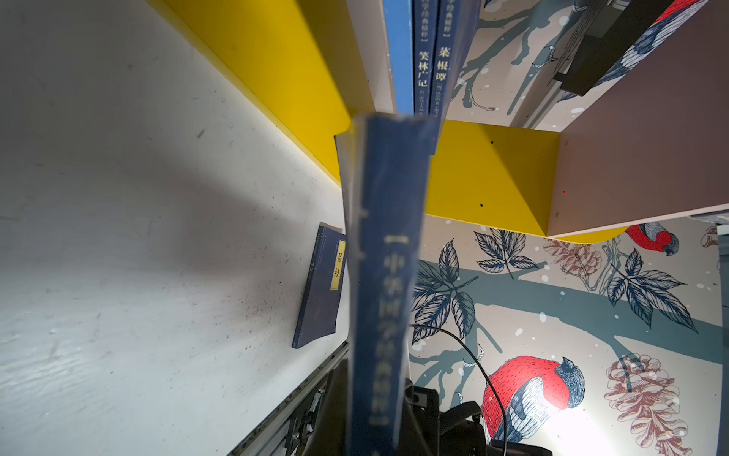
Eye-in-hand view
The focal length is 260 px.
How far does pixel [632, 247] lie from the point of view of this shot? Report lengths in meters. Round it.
0.72 meters.
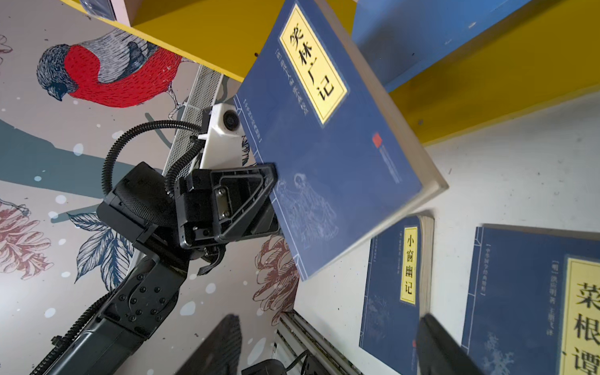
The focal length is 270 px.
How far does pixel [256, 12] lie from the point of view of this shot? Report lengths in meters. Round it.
0.35 meters.
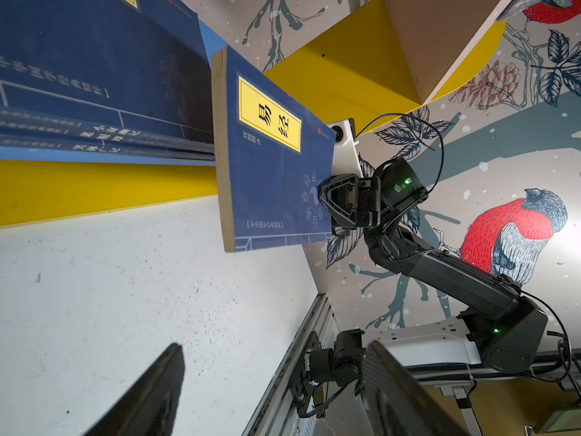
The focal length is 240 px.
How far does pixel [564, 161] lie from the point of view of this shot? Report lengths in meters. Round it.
0.63 meters.
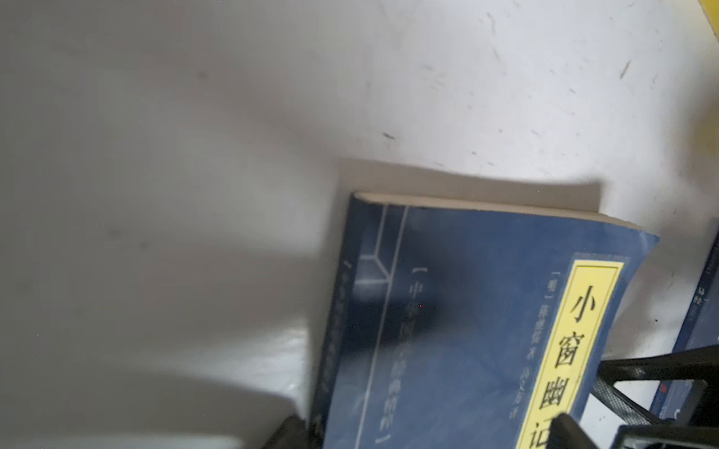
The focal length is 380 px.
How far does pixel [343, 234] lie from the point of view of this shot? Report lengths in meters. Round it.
0.09 meters.
